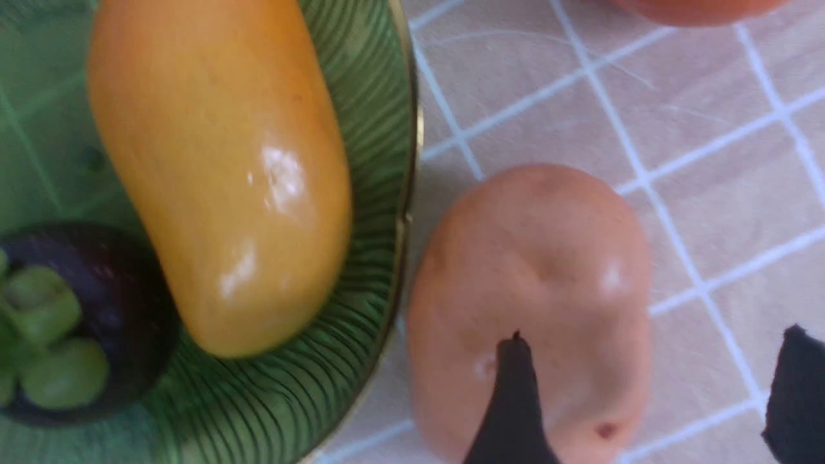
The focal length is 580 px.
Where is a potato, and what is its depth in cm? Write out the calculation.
Position in the image: (548, 258)
Endpoints: (407, 313), (647, 313)
Apparent size = 647 − 407 = 240 px
Real size ≈ 6.3 cm
Depth = focal length × real size / apparent size = 580 × 6.3 / 240 = 15.2 cm
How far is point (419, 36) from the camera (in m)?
0.20
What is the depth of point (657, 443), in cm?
20.2
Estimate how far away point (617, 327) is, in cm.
14.7
